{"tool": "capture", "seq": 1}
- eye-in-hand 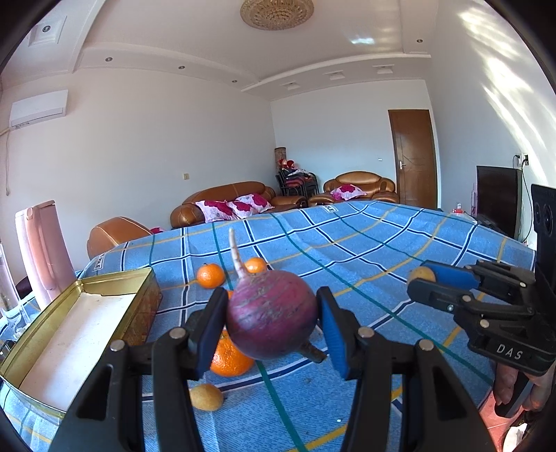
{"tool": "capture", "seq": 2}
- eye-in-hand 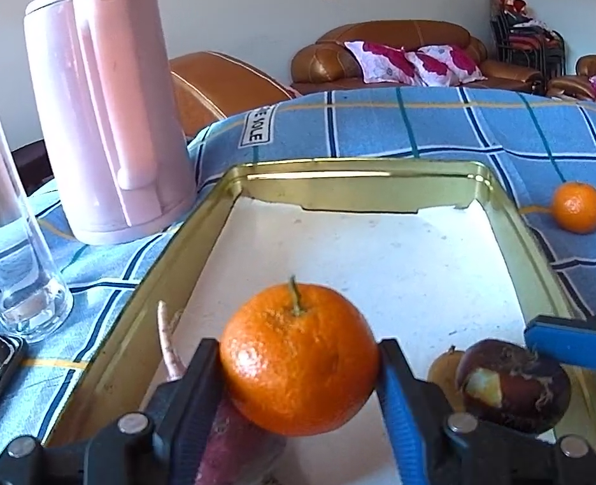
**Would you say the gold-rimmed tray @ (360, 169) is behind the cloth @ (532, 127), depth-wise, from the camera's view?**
No

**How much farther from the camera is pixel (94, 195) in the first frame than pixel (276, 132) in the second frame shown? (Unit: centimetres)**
135

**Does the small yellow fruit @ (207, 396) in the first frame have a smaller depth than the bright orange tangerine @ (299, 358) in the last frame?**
No

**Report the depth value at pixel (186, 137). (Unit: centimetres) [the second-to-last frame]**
271

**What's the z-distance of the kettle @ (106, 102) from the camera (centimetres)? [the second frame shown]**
22

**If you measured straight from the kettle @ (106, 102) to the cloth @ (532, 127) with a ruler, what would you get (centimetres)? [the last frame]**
41

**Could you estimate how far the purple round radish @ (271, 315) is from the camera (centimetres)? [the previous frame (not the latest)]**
9

